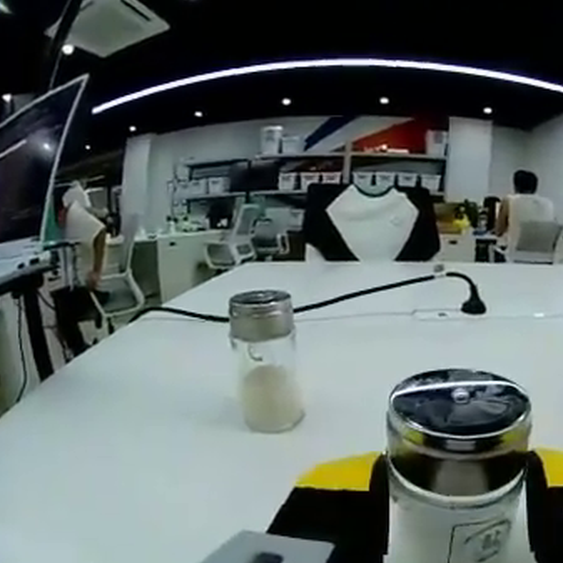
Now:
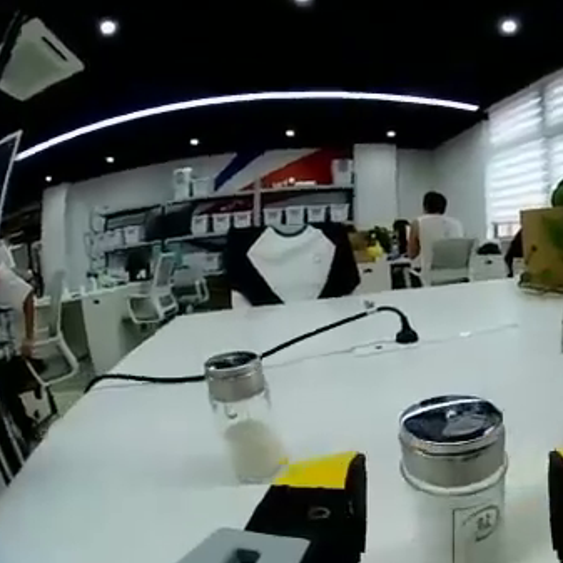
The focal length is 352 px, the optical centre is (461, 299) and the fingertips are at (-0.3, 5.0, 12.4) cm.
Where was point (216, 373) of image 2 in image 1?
[241, 308]
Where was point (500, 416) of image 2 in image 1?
[524, 406]
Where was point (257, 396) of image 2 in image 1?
[282, 339]
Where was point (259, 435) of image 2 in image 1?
[281, 381]
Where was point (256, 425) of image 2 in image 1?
[279, 370]
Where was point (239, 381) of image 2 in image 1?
[264, 320]
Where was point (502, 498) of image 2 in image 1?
[513, 512]
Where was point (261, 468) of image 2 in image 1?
[275, 419]
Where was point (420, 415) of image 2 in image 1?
[417, 392]
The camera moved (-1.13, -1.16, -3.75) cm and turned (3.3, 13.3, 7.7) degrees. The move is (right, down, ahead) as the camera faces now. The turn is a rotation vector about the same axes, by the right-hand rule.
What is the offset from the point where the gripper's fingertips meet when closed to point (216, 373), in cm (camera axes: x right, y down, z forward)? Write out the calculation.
Same point in image 1: (241, 308)
Lens distortion: too large to triangulate
Depth: about 18.3 cm
Right of the camera: about -15.8 cm
Down from the camera: about 4.8 cm
Offset = (right, down, depth) - fingertips = (-15.8, 4.8, 18.3) - (-0.3, 5.0, 12.4) = (-15.5, -0.2, 5.9) cm
If I closed now, would that point be between the fingertips? no
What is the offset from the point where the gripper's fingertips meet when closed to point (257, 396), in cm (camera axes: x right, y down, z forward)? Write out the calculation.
Same point in image 1: (282, 339)
Lens distortion: too large to triangulate
Depth: about 19.8 cm
Right of the camera: about -13.5 cm
Down from the camera: about 6.4 cm
Offset = (right, down, depth) - fingertips = (-13.5, 6.4, 19.8) - (-0.3, 5.0, 12.4) = (-13.2, 1.4, 7.4) cm
If I closed now, would that point be between the fingertips? no
